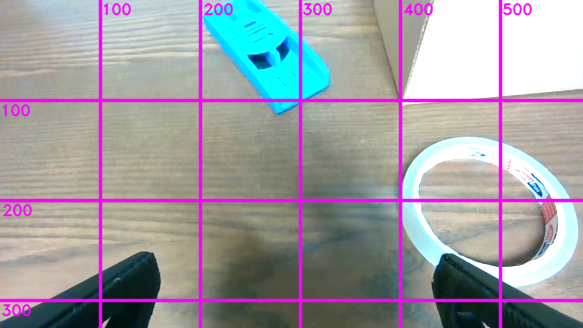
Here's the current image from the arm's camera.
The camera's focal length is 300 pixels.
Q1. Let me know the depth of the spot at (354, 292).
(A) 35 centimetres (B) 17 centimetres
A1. (B) 17 centimetres

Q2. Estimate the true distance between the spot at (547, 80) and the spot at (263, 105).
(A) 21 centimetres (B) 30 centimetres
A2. (A) 21 centimetres

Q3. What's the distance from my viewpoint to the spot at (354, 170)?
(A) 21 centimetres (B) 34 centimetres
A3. (A) 21 centimetres

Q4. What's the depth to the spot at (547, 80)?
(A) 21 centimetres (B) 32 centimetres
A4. (A) 21 centimetres

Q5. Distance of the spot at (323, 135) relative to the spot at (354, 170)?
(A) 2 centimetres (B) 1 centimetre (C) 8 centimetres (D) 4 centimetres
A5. (D) 4 centimetres

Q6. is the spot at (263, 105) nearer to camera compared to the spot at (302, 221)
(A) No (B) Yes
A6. (A) No

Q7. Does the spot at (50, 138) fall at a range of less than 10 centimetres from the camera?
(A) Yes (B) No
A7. (B) No

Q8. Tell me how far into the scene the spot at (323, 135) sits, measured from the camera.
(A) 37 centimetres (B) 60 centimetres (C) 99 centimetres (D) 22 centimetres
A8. (D) 22 centimetres

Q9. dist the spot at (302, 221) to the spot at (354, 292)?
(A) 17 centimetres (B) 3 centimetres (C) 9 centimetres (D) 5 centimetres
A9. (D) 5 centimetres

